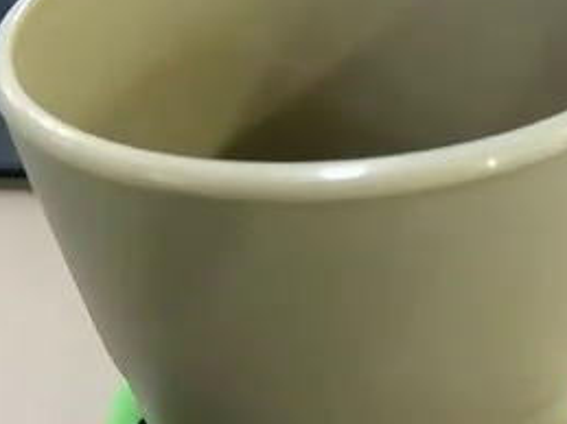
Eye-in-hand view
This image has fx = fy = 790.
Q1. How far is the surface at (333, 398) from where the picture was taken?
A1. 3.0 inches

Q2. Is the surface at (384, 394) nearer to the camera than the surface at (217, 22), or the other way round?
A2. the surface at (384, 394)

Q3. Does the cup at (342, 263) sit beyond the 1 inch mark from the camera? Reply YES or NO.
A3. YES

